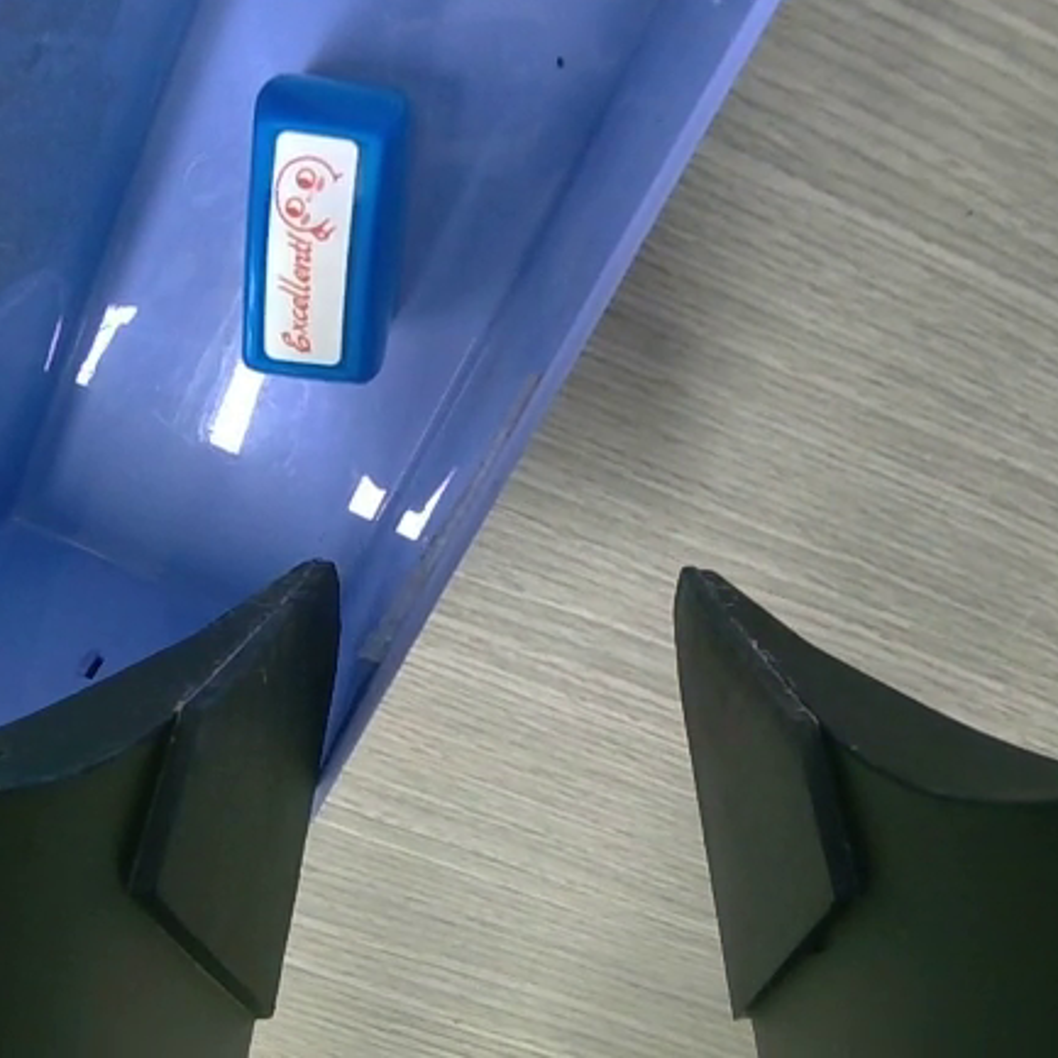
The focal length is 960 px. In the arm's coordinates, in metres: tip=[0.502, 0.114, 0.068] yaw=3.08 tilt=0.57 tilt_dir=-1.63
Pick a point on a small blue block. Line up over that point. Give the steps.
Small blue block: pixel (331, 140)
Where the gripper would land: (509, 487)
Offset right in the picture ≈ -0.021 m
Offset up in the picture ≈ 0.065 m
Picture right, in the arm's axes = (cos(yaw), sin(yaw)) = (cos(3.08), sin(3.08)) = (-0.998, 0.062)
Picture up, in the arm's axes = (-sin(yaw), cos(yaw)) = (-0.062, -0.998)
Move = offset right * picture right + offset up * picture up = -0.021 * (-0.998, 0.062) + 0.065 * (-0.062, -0.998) = (0.017, -0.066) m
New position = tip + move = (0.502, 0.114) + (0.017, -0.066) = (0.519, 0.048) m
Length of the move = sqrt(0.017^2 + (-0.066)^2) = 0.068 m
Lined up to begin with (within 0.02 m)? 0.068 >= 0.02, so no
